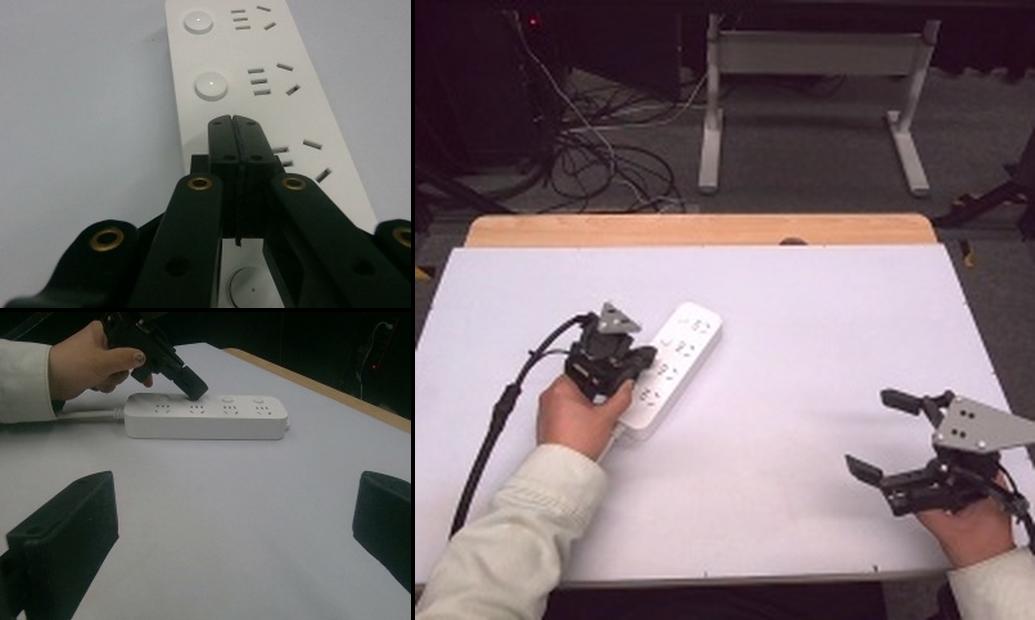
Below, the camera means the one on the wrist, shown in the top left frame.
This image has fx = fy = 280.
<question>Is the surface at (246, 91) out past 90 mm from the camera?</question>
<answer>Yes</answer>
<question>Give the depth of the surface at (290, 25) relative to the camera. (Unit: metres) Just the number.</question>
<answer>0.148</answer>
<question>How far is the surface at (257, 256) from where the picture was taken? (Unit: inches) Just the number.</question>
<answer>3.5</answer>
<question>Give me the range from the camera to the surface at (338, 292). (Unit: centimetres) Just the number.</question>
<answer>4.6</answer>
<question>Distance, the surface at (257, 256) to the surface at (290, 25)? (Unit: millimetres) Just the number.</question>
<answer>122</answer>
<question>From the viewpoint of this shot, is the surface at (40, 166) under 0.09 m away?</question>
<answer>No</answer>
